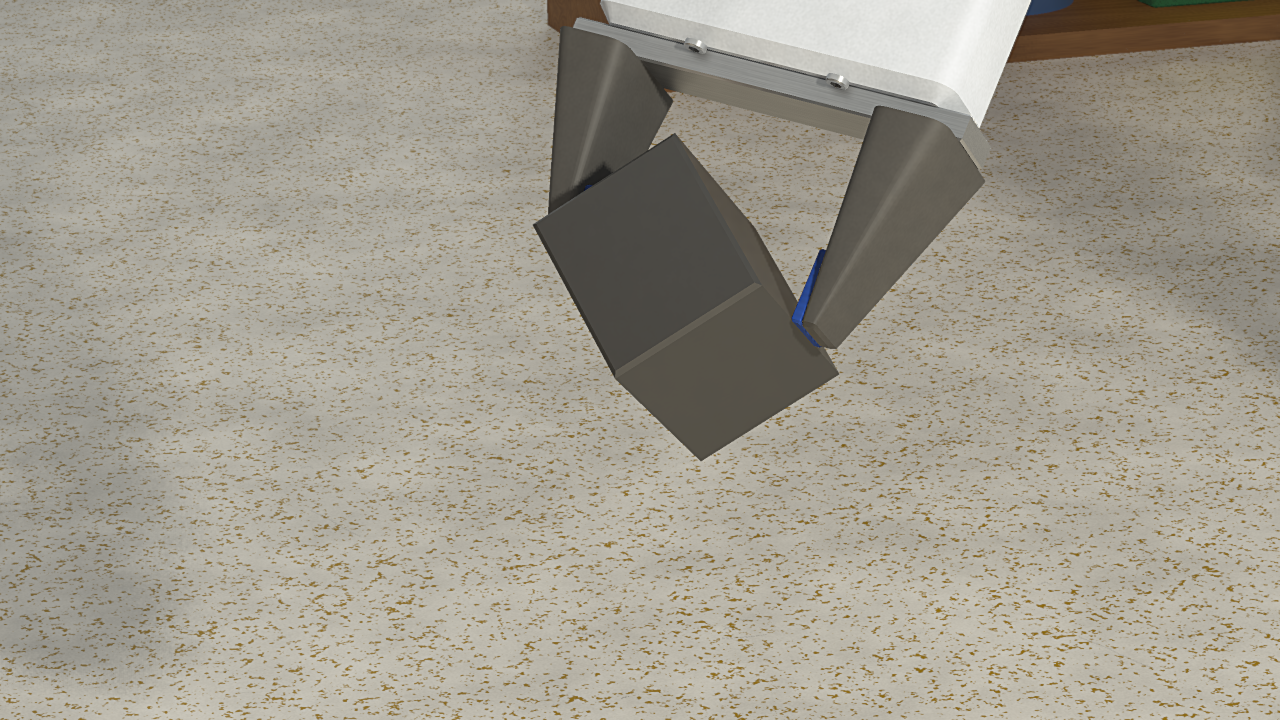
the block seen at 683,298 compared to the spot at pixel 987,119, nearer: the block seen at 683,298
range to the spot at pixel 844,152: 1.78 m
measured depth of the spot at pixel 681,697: 1.09 m
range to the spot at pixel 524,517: 1.25 m
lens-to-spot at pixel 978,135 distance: 0.72 m
